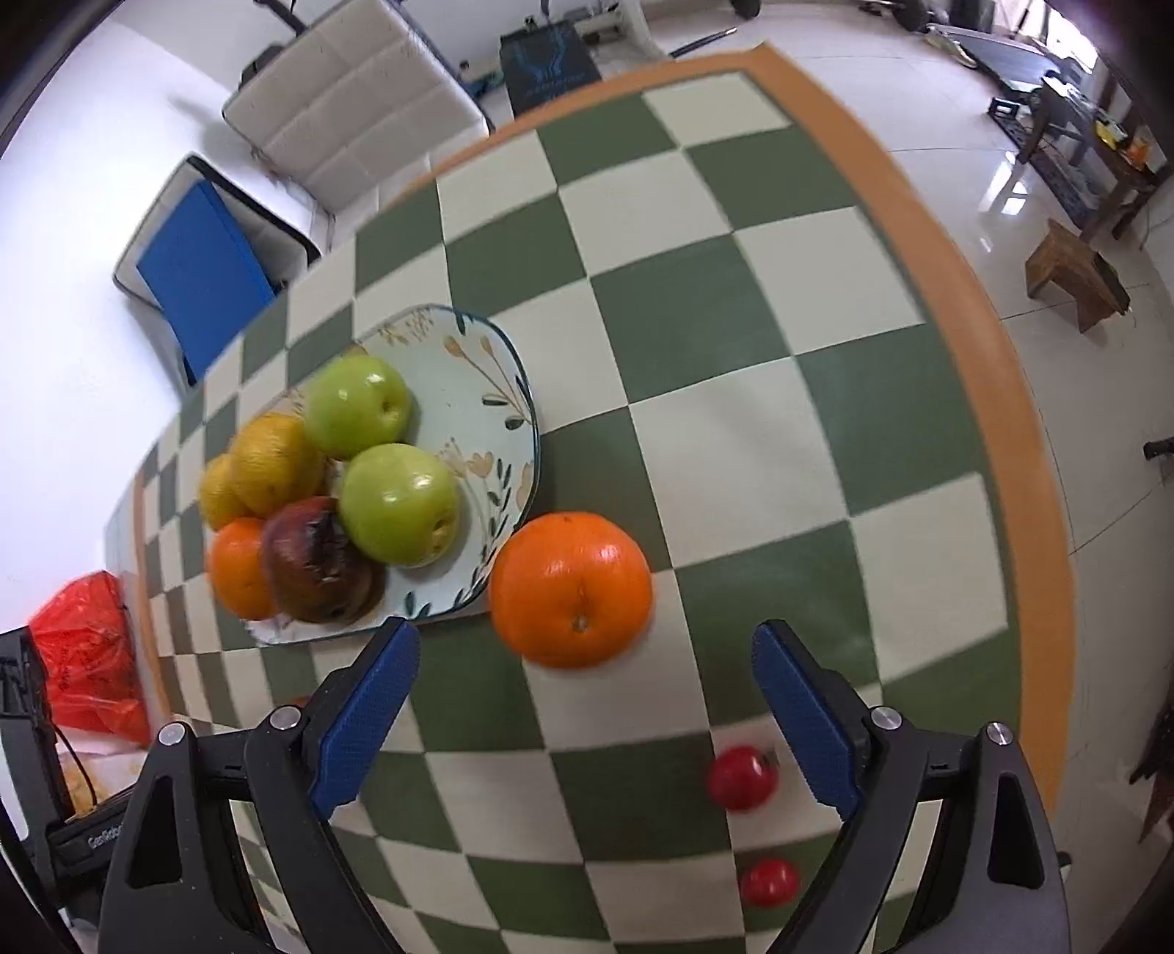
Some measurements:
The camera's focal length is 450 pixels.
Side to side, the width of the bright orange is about 6 cm.
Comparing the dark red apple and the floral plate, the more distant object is the floral plate.
